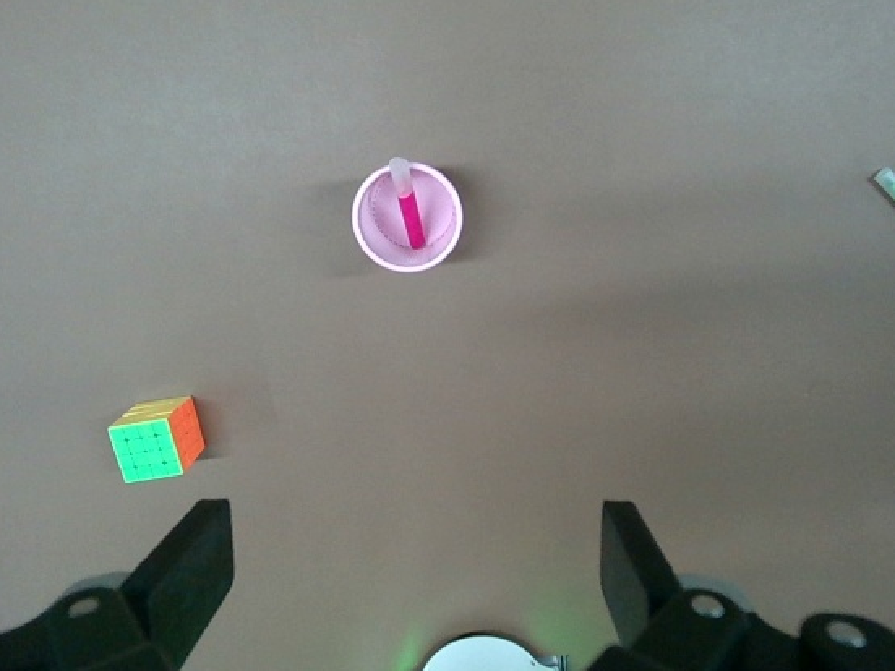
fingertips to the pink marker near (399,166), forward component along the tool axis only?
Answer: 343mm
Relative to the gripper, how far over to the left or right is the pink marker near (399,166)?
Answer: Left: 35mm
